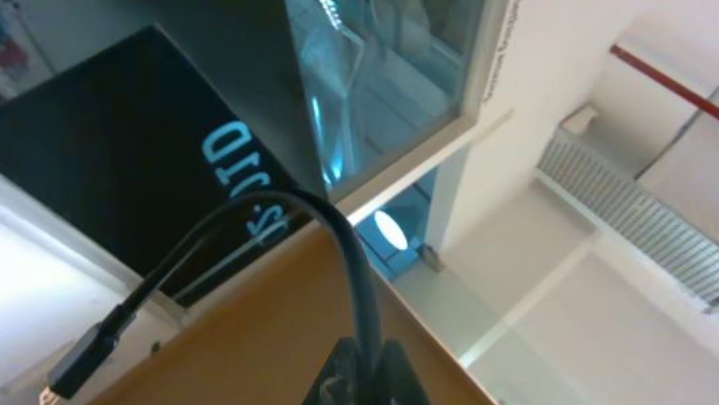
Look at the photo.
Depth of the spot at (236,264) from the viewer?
approx. 106 cm
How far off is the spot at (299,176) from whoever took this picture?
approx. 97 cm
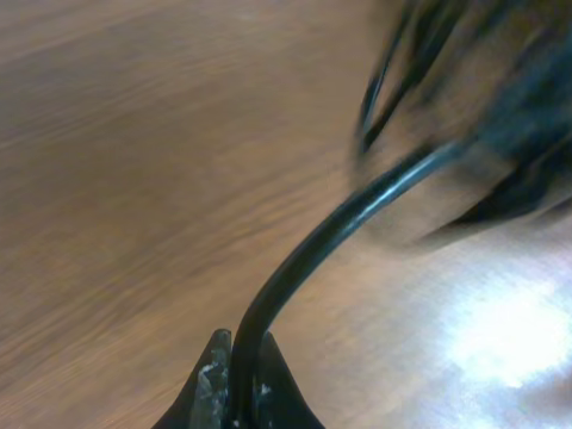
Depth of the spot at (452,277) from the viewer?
approx. 37 cm
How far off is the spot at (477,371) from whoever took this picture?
approx. 34 cm
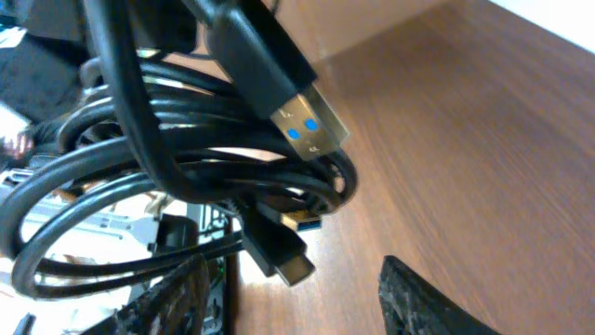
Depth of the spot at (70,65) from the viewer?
approx. 21 cm
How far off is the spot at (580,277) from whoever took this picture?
approx. 35 cm
